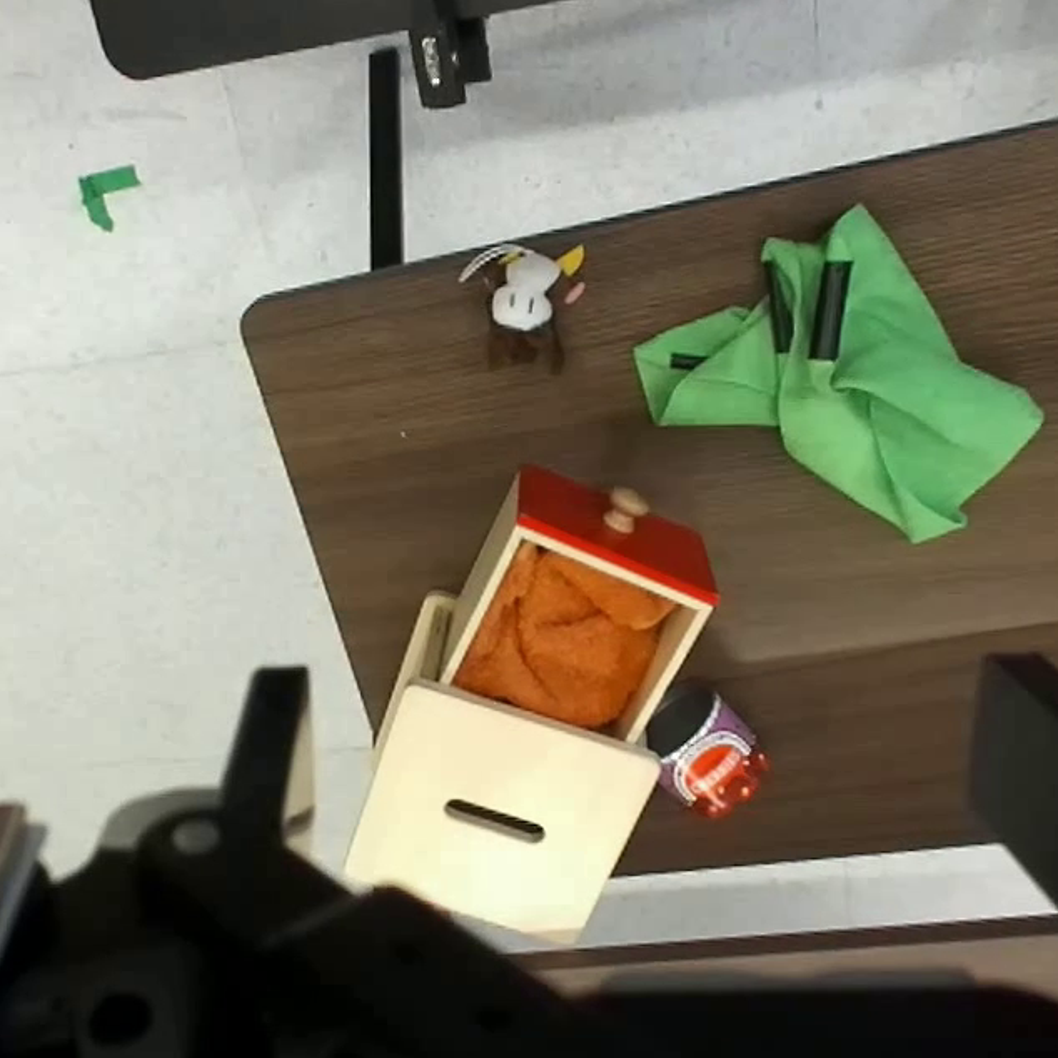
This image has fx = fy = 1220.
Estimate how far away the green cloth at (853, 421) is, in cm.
67.6
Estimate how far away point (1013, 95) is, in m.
1.233
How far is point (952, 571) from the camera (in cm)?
70.9
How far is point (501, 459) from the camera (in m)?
0.722
